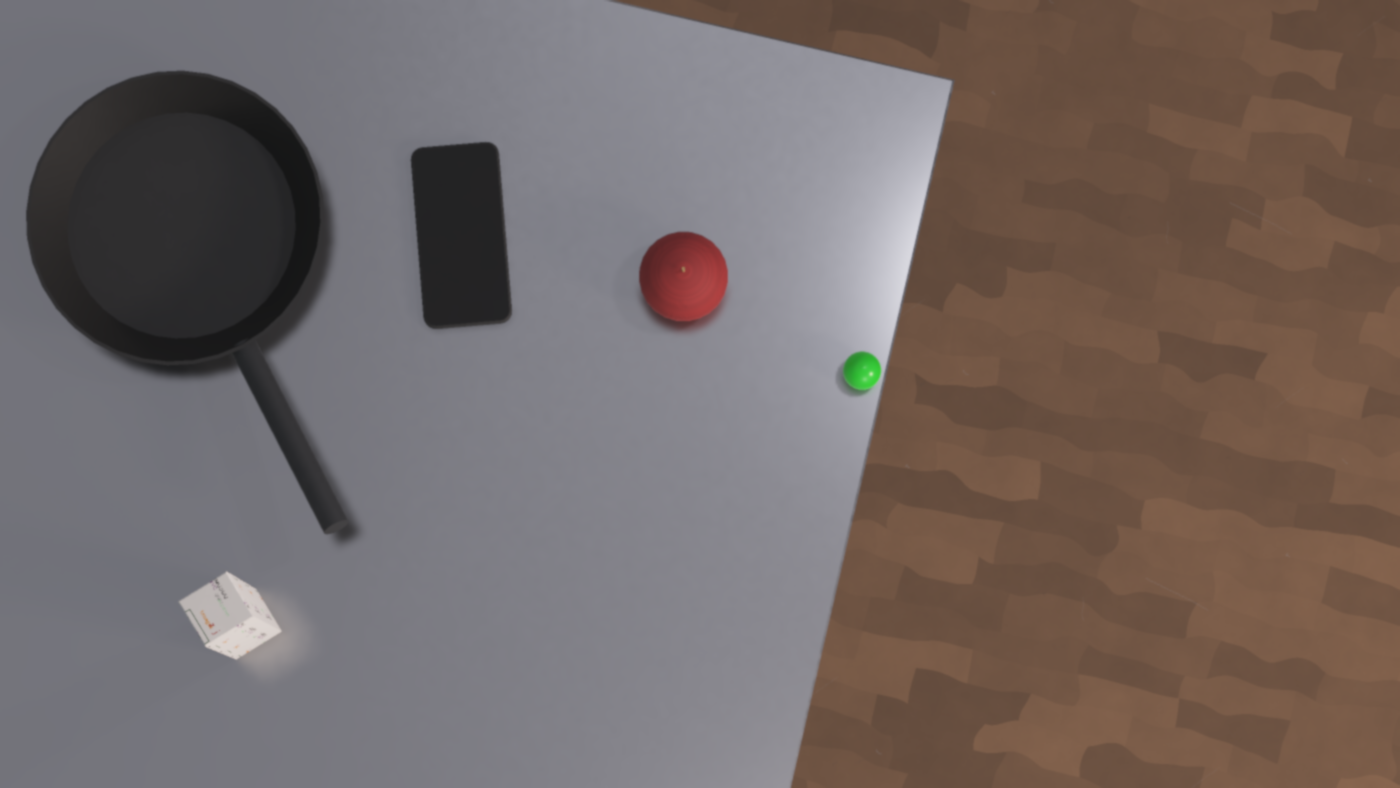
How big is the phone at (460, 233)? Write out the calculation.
True span ≈ 15.0 cm
Edge pixels: (453, 144), (468, 326)
Span in the image = √((468 - 453)² + (326 - 144)²) = 183 px
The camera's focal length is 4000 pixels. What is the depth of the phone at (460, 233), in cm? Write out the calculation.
Depth = focal length · true span / span in the image = 4000 · 15.0 / 183 = 327.9 cm
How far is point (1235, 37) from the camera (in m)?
3.958
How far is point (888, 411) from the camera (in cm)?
391.5
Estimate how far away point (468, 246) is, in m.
3.252
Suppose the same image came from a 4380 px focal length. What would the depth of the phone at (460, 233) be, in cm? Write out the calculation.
Depth = focal length · true span / span in the image = 4380 · 15.0 / 183 = 359.0 cm
